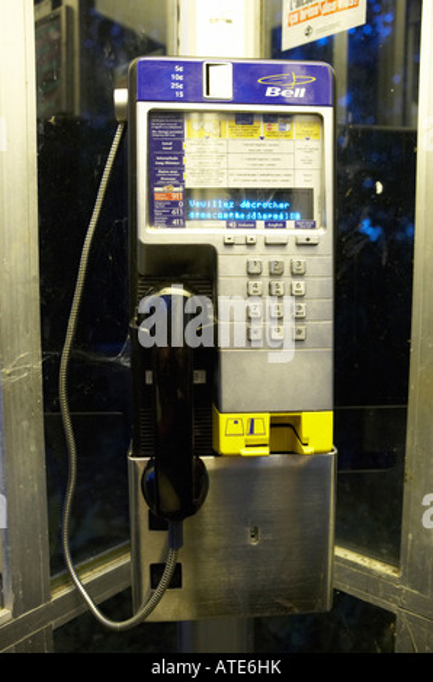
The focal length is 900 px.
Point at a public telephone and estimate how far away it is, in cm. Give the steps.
Position in the image: (225, 340)
Edge pixels: (225, 614), (230, 61)
Span in pixels = √((230 - 225)² + (614 - 61)²) = 553 px
Actual span ≈ 51.1 cm
Distance from the camera = focal length × actual span / span in pixels = 900 × 51.1 / 553 = 83.2 cm
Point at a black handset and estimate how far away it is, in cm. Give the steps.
Position in the image: (175, 420)
Edge pixels: (172, 286), (175, 518)
Span in pixels = √((175 - 172)² + (518 - 286)²) = 232 px
Actual span ≈ 21.3 cm
Distance from the camera = focal length × actual span / span in pixels = 900 × 21.3 / 232 = 82.6 cm
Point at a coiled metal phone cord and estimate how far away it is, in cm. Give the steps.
Position in the image: (71, 433)
Edge pixels: (111, 629), (119, 124)
Span in pixels = √((119 - 111)² + (629 - 124)²) = 505 px
Actual span ≈ 52.6 cm
Distance from the camera = focal length × actual span / span in pixels = 900 × 52.6 / 505 = 93.7 cm
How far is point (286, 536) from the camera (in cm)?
87.0
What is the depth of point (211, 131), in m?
0.824
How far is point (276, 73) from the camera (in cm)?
82.3
